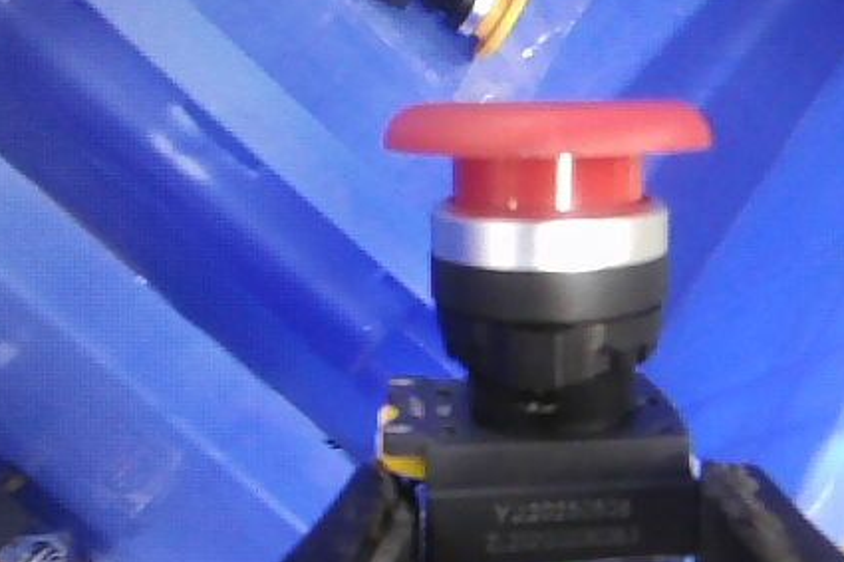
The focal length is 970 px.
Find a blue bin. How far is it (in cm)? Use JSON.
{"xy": [102, 294], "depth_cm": 17.3}
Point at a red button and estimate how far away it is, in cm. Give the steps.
Position in the image: (564, 157)
Opposite edges: (548, 104), (548, 217)
Span in the image = 217 - 104 = 113 px
Physical span ≈ 1.2 cm
Distance from the camera = focal length × physical span / span in the image = 970 × 1.2 / 113 = 10.3 cm
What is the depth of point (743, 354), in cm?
33.0
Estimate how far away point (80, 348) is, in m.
0.17
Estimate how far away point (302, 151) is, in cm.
19.9
